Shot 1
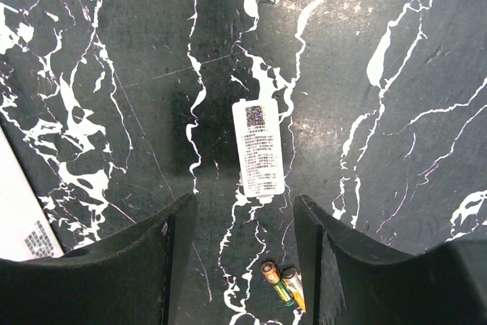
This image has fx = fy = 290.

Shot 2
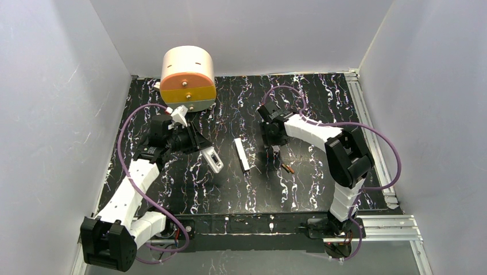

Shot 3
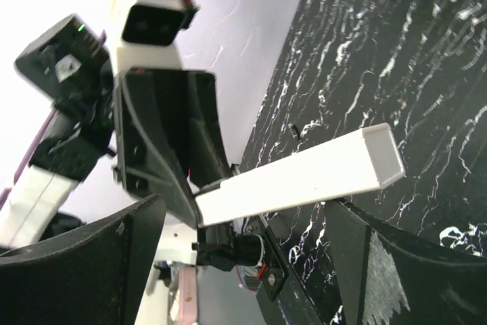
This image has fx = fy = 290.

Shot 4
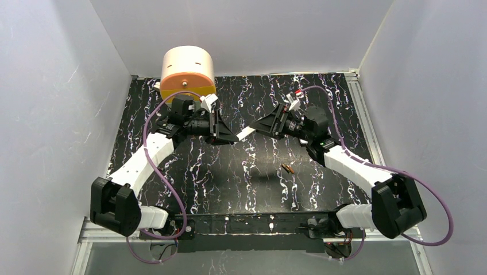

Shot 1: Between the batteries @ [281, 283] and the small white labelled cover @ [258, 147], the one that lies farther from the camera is the batteries.
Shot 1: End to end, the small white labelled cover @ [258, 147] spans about 6 centimeters.
